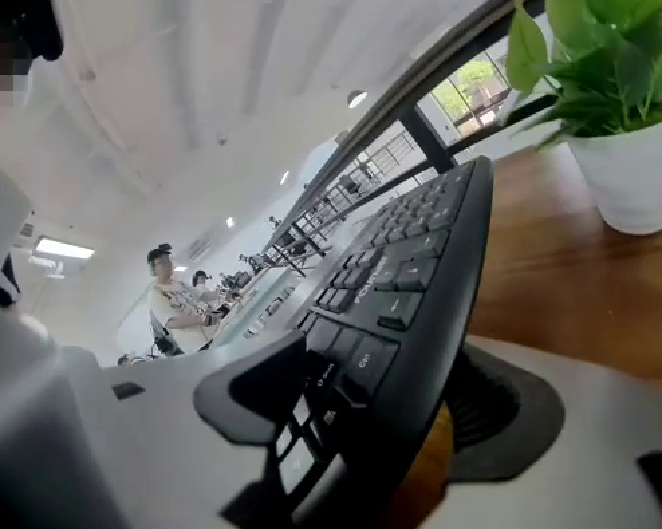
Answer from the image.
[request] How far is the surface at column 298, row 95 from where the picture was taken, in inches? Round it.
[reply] 145 in
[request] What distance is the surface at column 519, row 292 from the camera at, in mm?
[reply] 130 mm
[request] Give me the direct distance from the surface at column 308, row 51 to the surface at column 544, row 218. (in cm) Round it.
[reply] 480 cm
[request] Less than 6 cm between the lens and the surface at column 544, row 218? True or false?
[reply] False
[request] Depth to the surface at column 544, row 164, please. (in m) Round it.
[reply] 0.18 m
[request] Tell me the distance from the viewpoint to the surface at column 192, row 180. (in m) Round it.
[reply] 3.55 m
